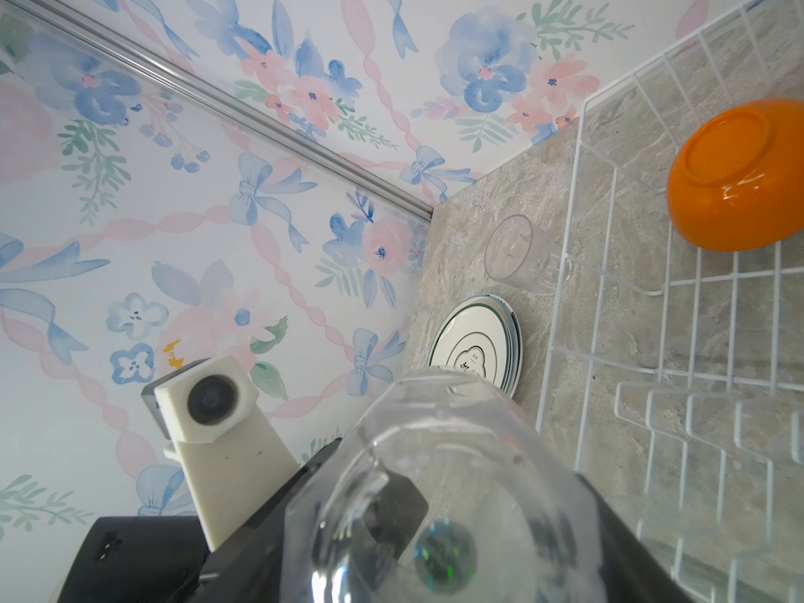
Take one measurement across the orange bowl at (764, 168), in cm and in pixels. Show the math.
Real span: about 9.8 cm
Opposite edges: (735, 108), (786, 236)
Span in pixels = sqrt((786 - 735)^2 + (236 - 108)^2) = 138 px
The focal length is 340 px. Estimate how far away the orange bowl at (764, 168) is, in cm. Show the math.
Depth = focal length * real span / span in pixels = 340 * 9.8 / 138 = 24.1 cm
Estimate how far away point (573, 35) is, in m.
0.434
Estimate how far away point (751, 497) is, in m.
0.249
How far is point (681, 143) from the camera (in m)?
0.370
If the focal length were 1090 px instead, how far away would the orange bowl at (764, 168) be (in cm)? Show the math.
Depth = focal length * real span / span in pixels = 1090 * 9.8 / 138 = 77.4 cm
